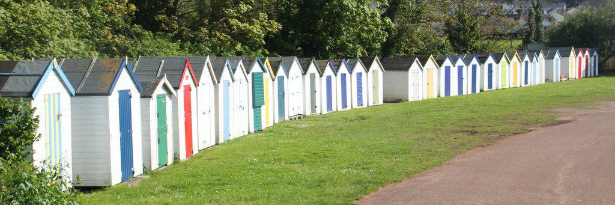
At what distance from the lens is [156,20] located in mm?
32281

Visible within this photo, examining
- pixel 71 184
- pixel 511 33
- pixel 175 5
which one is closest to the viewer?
pixel 71 184

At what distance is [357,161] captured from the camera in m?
13.0

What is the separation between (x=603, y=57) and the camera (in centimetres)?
6019

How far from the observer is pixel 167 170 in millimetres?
12703

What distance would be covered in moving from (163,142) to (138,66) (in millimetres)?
2577

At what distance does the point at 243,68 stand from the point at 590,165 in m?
10.7

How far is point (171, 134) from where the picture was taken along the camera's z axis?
13539 mm

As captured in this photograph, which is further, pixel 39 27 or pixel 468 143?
pixel 39 27

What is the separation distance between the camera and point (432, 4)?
5219 cm

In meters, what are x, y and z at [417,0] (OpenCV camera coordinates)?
(10.06, -9.32, 51.75)

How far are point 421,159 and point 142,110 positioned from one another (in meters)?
6.42

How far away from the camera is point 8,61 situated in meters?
10.5

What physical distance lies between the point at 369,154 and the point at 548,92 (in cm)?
2466

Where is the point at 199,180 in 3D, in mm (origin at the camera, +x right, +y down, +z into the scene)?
(-2142, 1540, 11266)

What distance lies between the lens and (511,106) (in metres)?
26.5

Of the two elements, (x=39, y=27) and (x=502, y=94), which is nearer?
(x=39, y=27)

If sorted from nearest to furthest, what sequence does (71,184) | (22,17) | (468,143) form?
(71,184)
(468,143)
(22,17)

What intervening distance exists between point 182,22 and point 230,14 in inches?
138

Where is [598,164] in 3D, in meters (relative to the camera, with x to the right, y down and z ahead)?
(6.10, 1.30, 11.89)

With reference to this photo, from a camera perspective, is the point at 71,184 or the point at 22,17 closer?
the point at 71,184

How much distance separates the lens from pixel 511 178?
35.2 feet

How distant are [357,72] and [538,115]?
9.48 m
